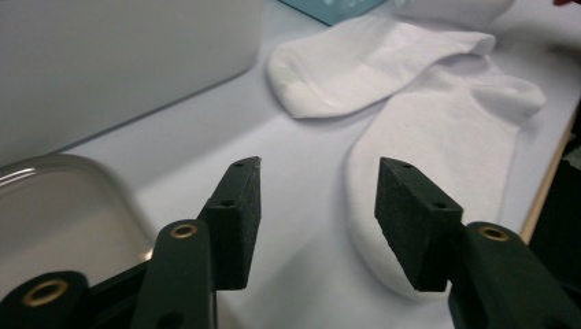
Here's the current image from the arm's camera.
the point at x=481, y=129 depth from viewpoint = 197 millimetres
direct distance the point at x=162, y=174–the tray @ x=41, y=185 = 52 millimetres
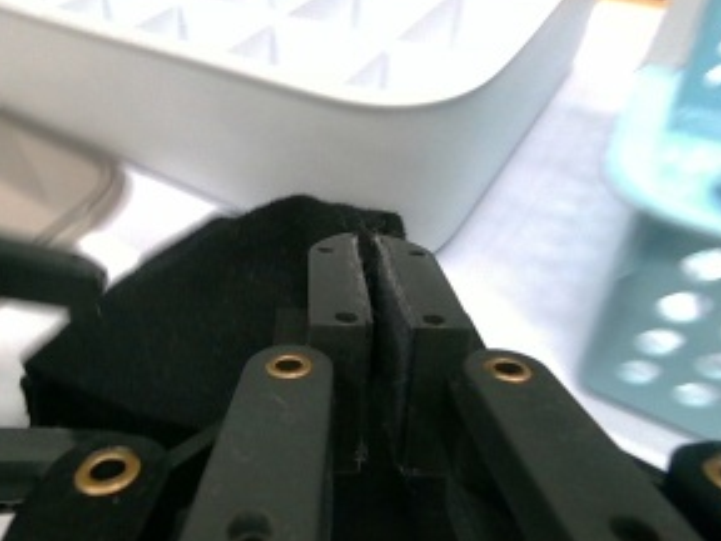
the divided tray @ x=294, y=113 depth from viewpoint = 175 millimetres
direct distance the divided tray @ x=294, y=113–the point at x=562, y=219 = 127 millimetres
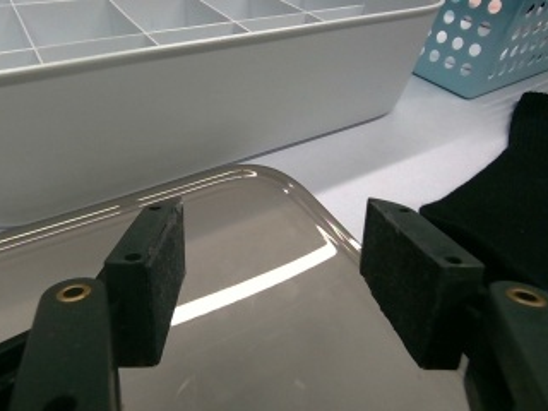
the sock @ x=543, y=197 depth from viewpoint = 227 millimetres
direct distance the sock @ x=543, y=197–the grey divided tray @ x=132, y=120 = 229 millimetres
